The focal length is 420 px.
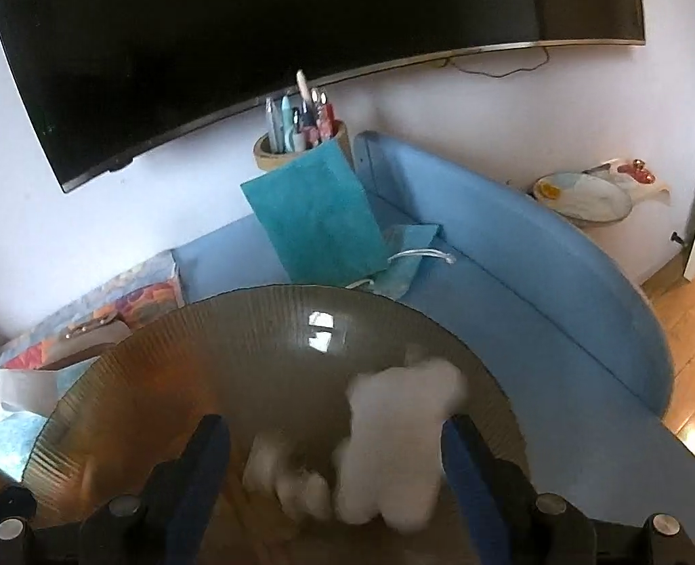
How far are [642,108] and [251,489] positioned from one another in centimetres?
110.2

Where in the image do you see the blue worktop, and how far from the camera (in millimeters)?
(565, 309), 295 millimeters

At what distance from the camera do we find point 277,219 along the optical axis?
370mm

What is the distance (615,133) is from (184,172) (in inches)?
35.08

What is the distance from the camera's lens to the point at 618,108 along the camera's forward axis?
2.393 ft

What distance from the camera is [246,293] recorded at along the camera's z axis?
29.0 cm

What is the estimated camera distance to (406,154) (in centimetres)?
42.8

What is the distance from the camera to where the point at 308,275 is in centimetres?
38.0

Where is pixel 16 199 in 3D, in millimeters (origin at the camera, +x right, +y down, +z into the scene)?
(-394, -109, 377)

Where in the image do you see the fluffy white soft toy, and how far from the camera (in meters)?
(396, 444), 0.212 meters

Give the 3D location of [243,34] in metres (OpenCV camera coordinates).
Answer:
(-0.093, -0.231, 0.328)

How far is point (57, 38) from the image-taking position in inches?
9.79

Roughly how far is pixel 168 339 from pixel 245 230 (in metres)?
0.245

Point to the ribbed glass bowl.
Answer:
(322, 328)

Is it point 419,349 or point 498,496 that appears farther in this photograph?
point 419,349

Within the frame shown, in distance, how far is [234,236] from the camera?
0.497 metres

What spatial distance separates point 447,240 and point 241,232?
24.7cm

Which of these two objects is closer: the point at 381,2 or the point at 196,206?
the point at 381,2

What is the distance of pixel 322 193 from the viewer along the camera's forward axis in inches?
14.42

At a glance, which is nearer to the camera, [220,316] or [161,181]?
[220,316]
